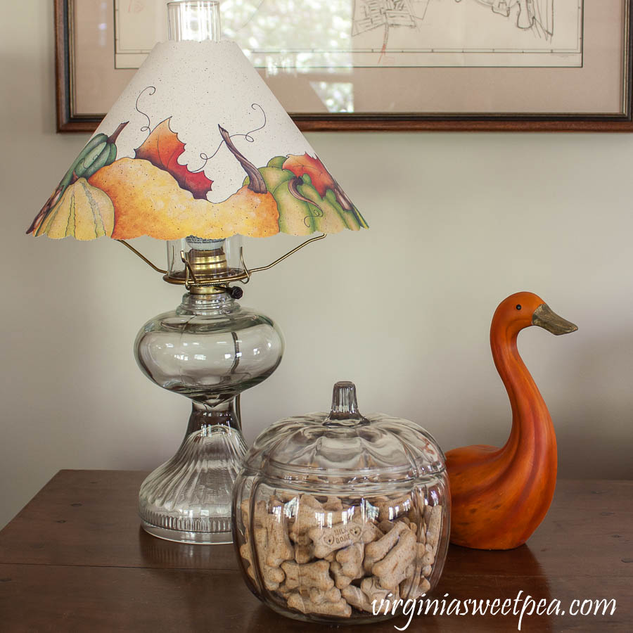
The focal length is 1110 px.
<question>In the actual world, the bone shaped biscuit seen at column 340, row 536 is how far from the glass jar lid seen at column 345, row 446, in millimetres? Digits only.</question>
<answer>72</answer>
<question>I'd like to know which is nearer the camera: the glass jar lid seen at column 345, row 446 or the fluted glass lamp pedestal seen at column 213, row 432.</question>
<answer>glass jar lid</answer>
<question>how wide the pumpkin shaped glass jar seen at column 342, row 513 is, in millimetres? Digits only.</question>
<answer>181</answer>
